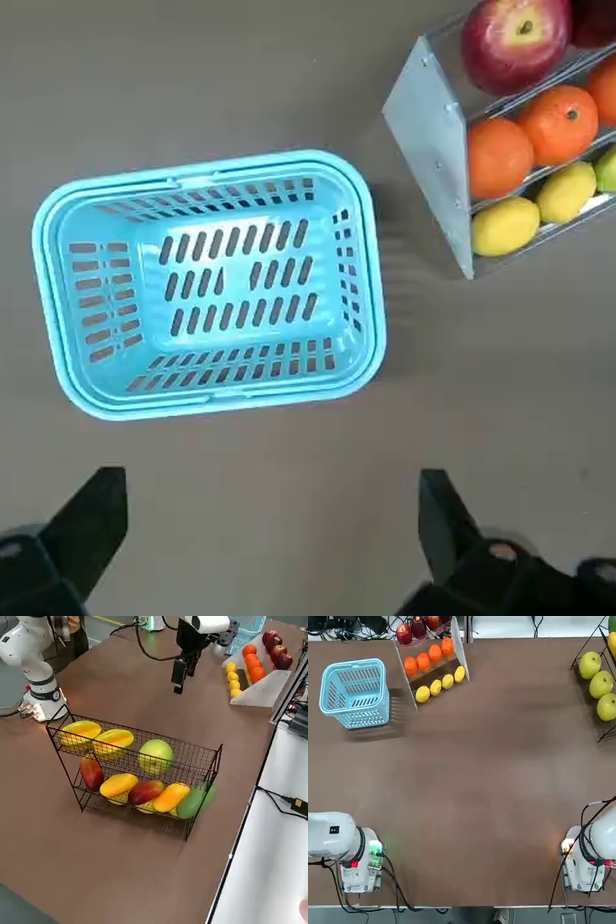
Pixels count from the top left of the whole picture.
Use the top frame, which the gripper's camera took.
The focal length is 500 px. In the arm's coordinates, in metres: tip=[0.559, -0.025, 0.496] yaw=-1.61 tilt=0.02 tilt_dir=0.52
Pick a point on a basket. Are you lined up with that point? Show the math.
Basket: at (212, 172)
Where the gripper would land: (307, 314)
Error right in the image ≈ -0.084 m
Error up in the image ≈ 0.149 m
Image right, in the arm's axes = (cos(yaw), sin(yaw)) = (cos(-1.61), sin(-1.61)) = (-0.039, -0.999)
Image up, in the arm's axes = (-sin(yaw), cos(yaw)) = (0.999, -0.039)
Move = error right × image right + error up × image up = -0.084 × (-0.039, -0.999) + 0.149 × (0.999, -0.039) = (0.152, 0.078) m
Target = tip + move = (0.559, -0.025) + (0.152, 0.078) = (0.711, 0.053) m
Distance to move = √(0.152² + 0.078²) = 0.171 m
Lined up (within 0.02 m)? 0.171 ≥ 0.02, so no
